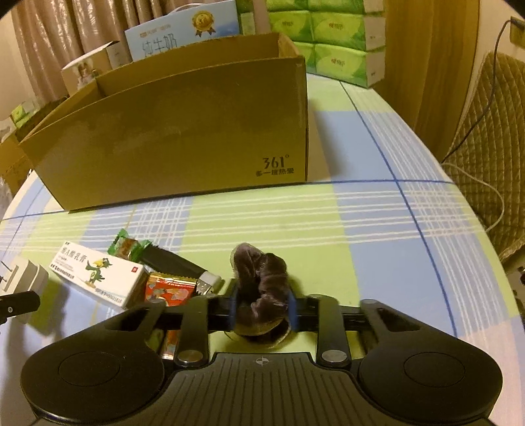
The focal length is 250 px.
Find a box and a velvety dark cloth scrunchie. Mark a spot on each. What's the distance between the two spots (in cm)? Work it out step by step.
Box: pixel (206, 116), depth: about 18.3 cm
Velvety dark cloth scrunchie: pixel (263, 286), depth: about 12.2 cm
Difference in the image plane: about 12.9 cm
Depth difference = 18.3 - 12.2 = 6.1 cm
Total distance = sqrt(difference in the image plane^2 + depth difference^2) = sqrt(12.9^2 + 6.1^2) = 14.3 cm
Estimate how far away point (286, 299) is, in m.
0.116
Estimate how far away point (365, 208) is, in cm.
21.8
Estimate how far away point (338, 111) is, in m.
0.345
